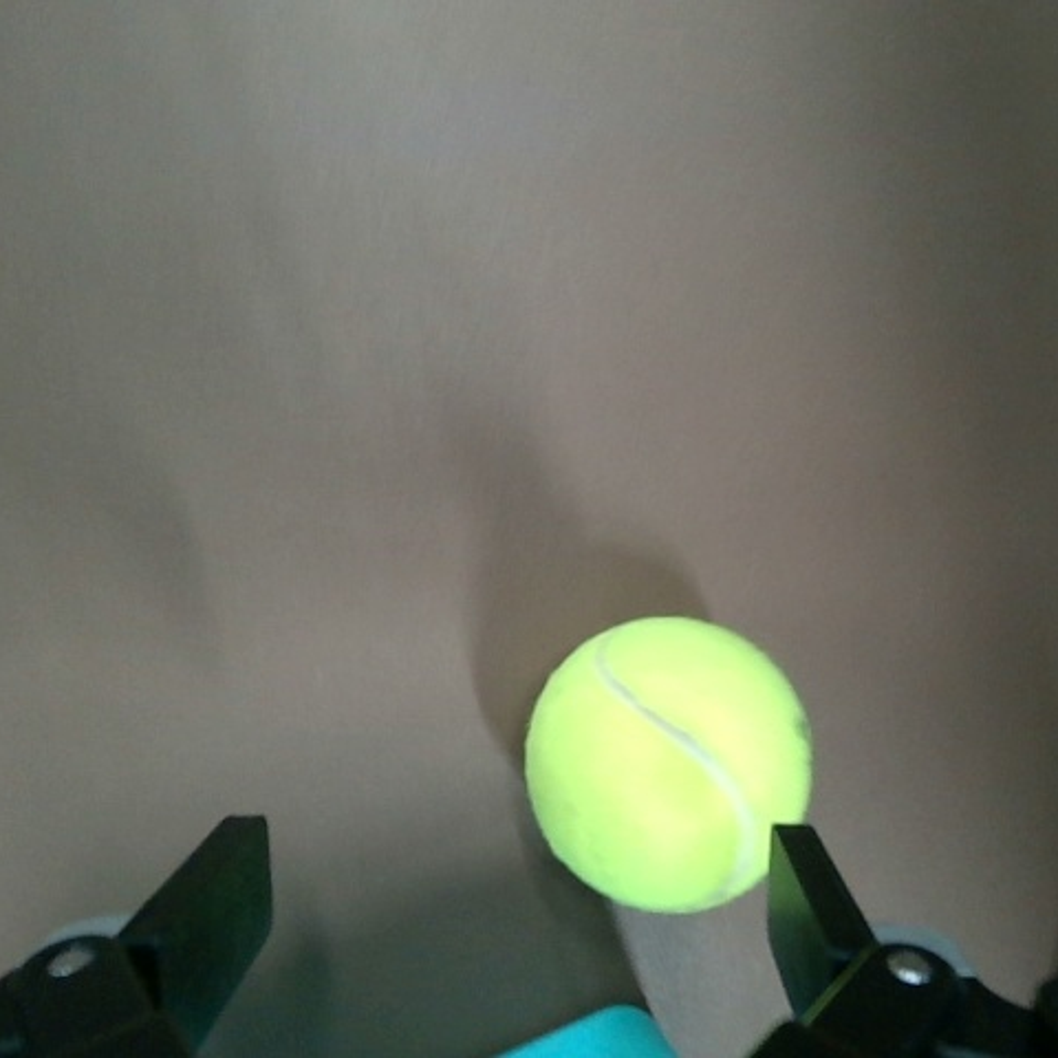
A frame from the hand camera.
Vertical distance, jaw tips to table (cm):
6
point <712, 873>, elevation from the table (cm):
5
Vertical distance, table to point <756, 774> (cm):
5
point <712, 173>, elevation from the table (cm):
0
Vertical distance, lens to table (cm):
22
